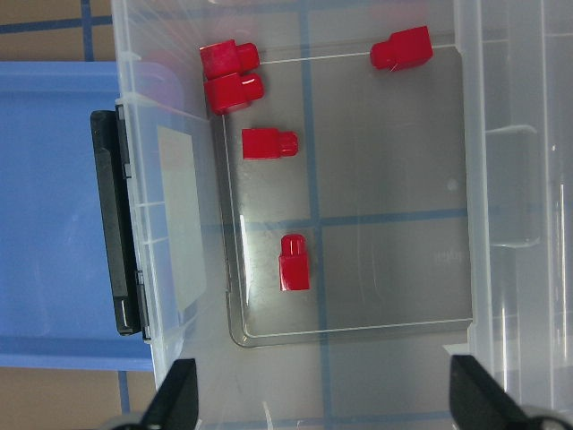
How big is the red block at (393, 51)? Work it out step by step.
Physical size ≈ 6.1 cm
Edges: (371, 57), (430, 43)
Apparent size = √((430 − 371)² + (57 − 43)²) = 61 px
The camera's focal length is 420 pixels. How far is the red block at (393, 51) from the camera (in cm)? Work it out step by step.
Depth = focal length × physical size / apparent size = 420 × 6.1 / 61 = 42.0 cm
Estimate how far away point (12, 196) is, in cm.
46.9
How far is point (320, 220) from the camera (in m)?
0.47
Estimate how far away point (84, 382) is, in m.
0.49
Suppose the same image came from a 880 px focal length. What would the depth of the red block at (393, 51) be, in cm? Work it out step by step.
Depth = focal length × physical size / apparent size = 880 × 6.1 / 61 = 88.0 cm
